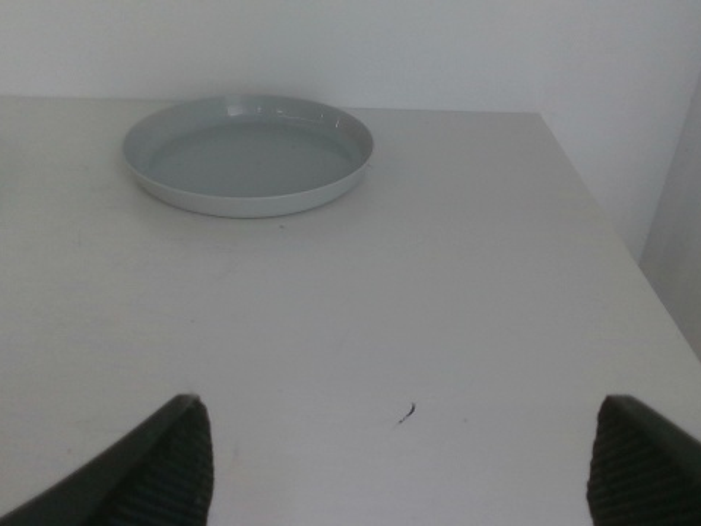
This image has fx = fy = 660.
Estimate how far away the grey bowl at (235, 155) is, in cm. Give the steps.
Physical size: about 18.1 cm
Opposite edges: (124, 156), (370, 156)
Size in the image = 370 - 124 = 246 px
Distance = focal length * physical size / size in the image = 660 * 18.1 / 246 = 48.6 cm
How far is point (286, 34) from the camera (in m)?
0.582
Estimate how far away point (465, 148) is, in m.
0.559
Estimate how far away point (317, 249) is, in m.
0.422
